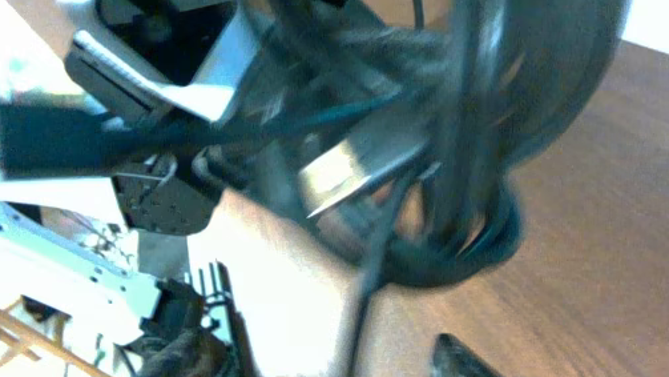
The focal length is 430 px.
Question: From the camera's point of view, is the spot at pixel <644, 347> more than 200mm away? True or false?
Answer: True

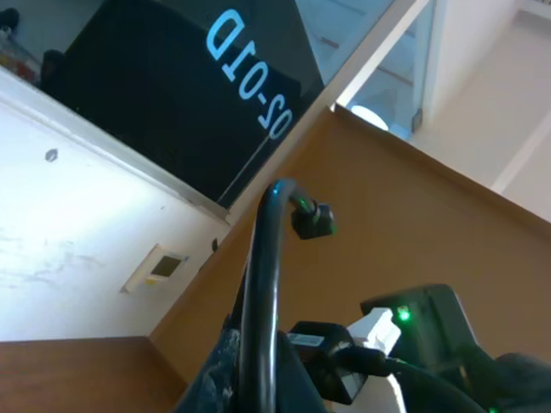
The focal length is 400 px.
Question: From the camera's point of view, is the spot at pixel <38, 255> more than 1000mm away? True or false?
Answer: False

